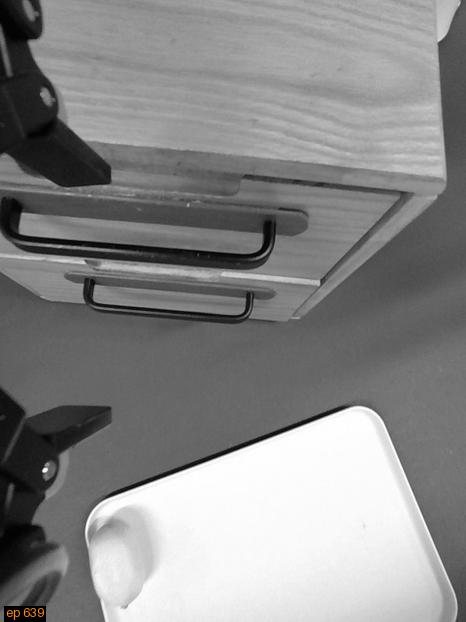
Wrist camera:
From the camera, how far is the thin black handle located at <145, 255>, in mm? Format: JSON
{"value_mm": 226}
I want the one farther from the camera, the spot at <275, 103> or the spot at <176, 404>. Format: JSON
{"value": "spot at <176, 404>"}
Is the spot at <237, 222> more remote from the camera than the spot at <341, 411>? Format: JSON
{"value": false}
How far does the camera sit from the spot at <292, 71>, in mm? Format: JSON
{"value_mm": 194}
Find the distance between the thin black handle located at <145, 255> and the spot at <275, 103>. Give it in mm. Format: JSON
{"value_mm": 110}
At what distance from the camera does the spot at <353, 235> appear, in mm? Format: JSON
{"value_mm": 255}
